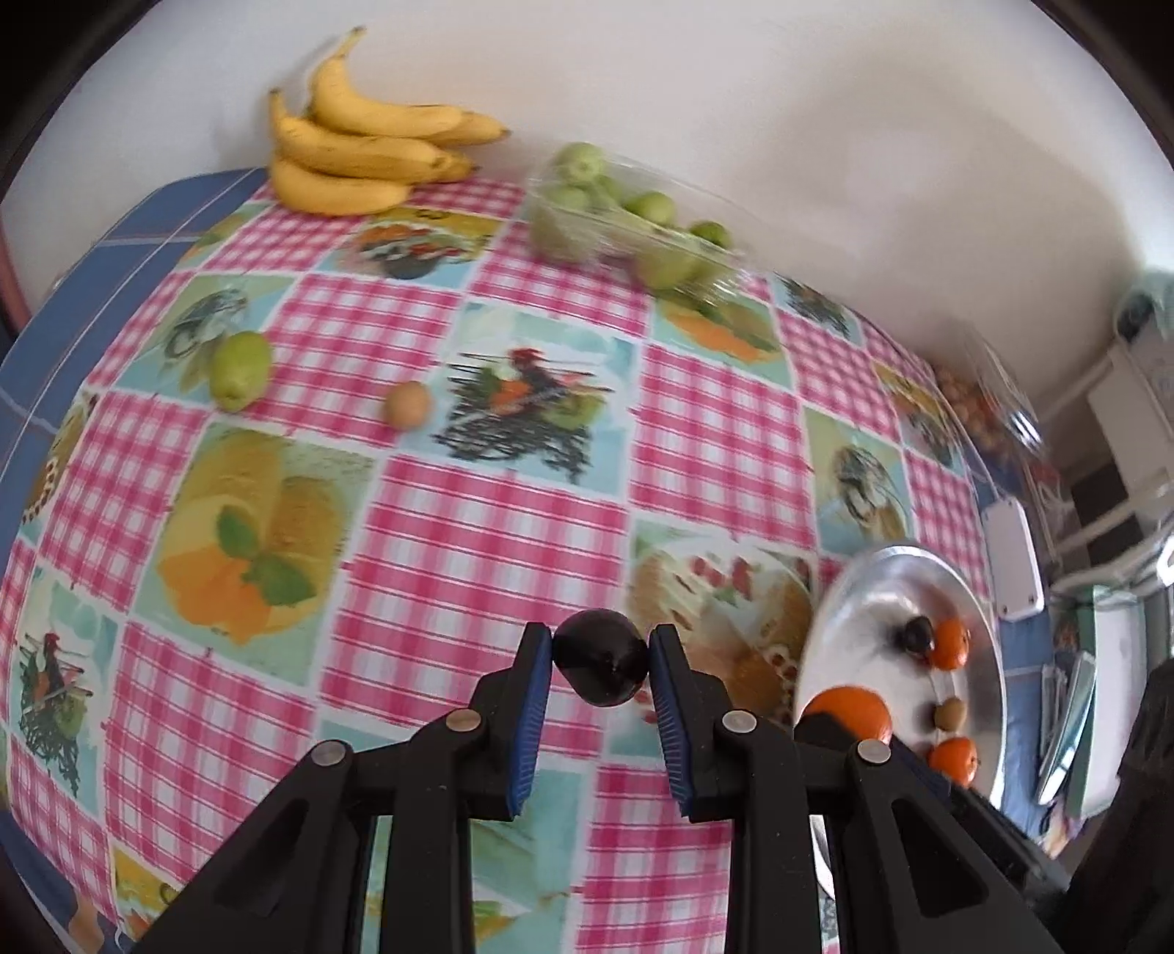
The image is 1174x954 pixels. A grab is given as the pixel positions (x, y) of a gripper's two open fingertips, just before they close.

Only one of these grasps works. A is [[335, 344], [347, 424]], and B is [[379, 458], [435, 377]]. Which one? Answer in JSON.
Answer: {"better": "B", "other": "misses"}

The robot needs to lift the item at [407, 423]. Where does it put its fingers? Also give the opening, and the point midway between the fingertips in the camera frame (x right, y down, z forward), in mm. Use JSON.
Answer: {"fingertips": [[365, 423], [452, 408]], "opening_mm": 45, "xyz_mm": [-93, -50, 207]}

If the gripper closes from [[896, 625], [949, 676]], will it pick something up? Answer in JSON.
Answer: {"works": true}

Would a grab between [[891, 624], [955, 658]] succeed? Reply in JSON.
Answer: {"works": true}

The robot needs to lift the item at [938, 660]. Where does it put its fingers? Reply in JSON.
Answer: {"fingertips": [[919, 673], [934, 616]]}

